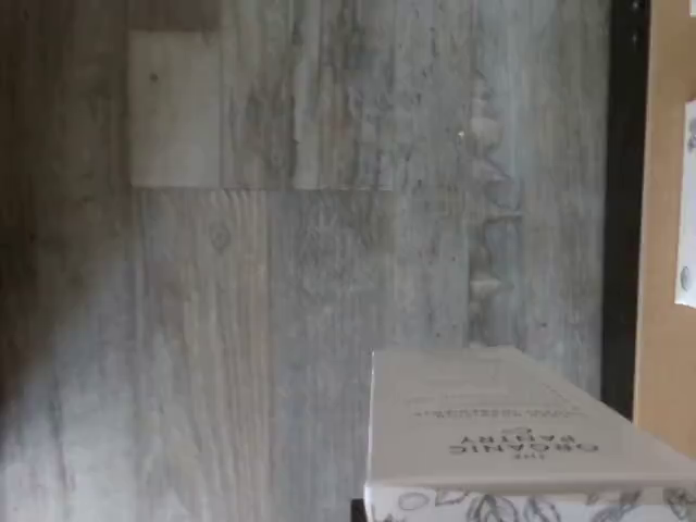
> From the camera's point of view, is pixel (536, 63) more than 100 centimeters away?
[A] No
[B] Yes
A
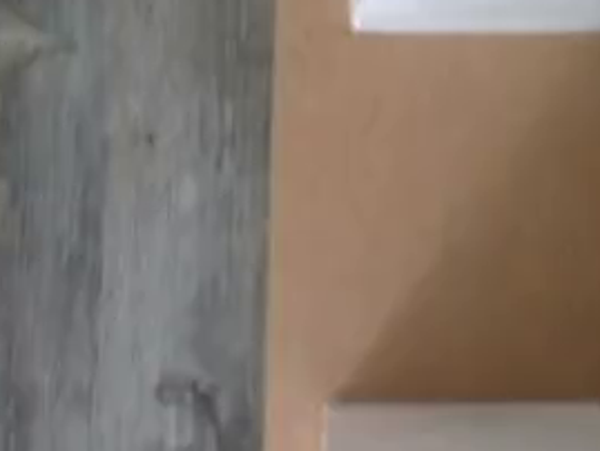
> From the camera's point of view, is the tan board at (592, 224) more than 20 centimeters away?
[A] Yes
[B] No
A
